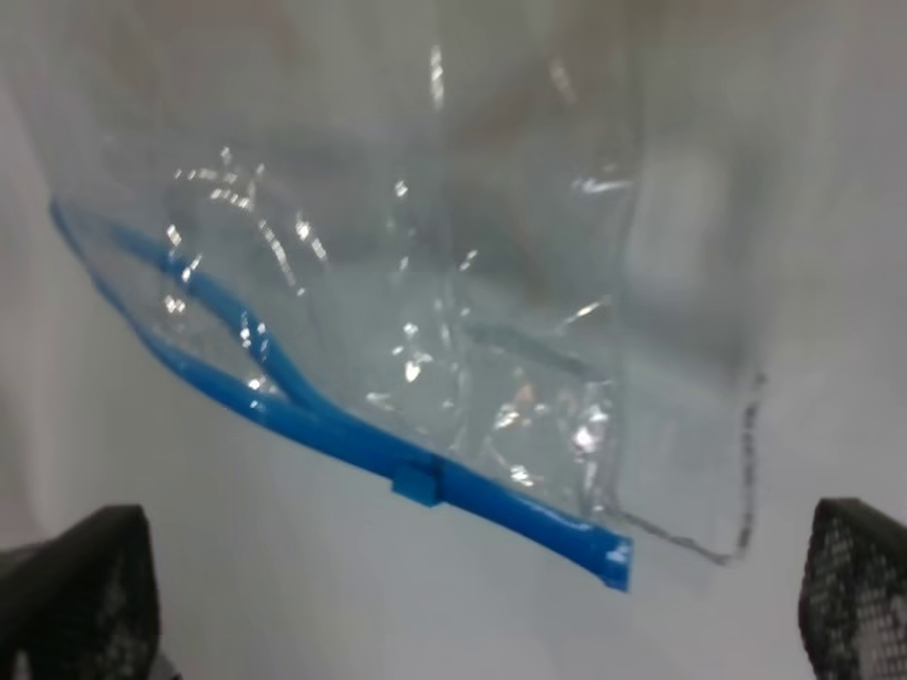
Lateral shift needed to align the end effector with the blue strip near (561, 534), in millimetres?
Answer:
23 mm to the right, approximately.
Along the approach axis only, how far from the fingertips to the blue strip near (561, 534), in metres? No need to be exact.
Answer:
Around 0.06 m forward.
